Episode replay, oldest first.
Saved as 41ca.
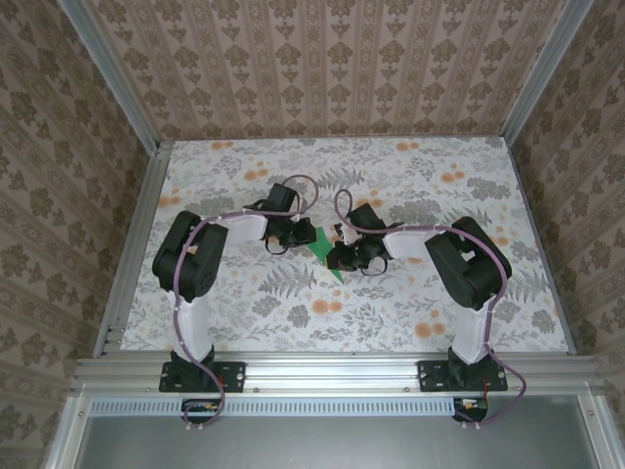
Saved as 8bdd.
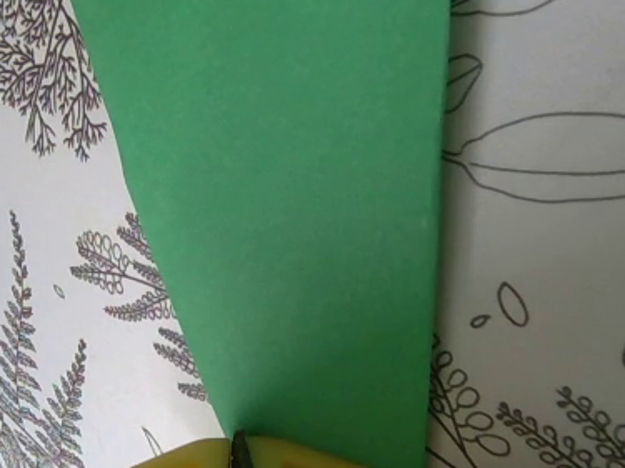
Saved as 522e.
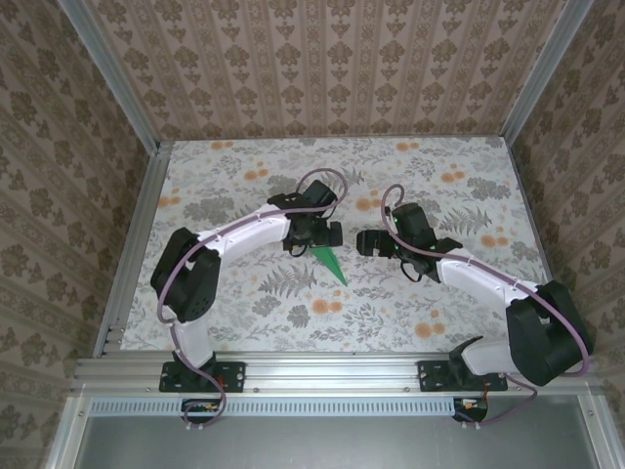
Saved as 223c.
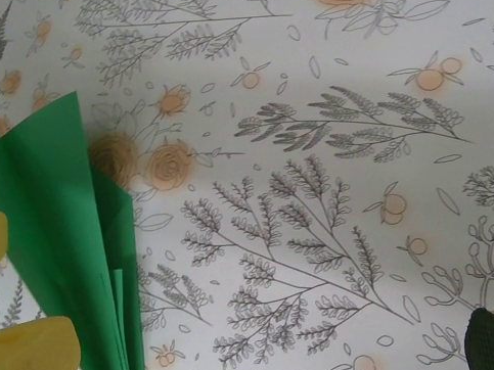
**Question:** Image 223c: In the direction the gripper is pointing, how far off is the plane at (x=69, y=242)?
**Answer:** Estimated 4.2 inches.

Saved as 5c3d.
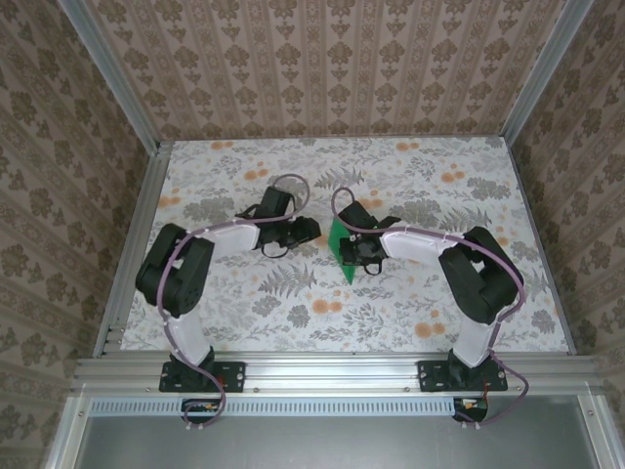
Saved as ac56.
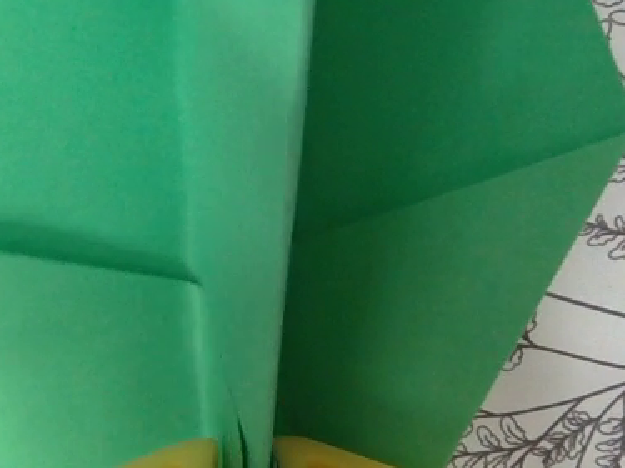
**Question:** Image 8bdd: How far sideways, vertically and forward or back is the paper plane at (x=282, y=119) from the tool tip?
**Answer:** You'd move 0.2 inches to the right, 2.0 inches up and 0.1 inches forward.

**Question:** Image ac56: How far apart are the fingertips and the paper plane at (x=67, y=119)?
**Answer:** That's about 2.1 inches.

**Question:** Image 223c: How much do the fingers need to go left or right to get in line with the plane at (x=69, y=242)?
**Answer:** About 4.2 inches to the left, I think.

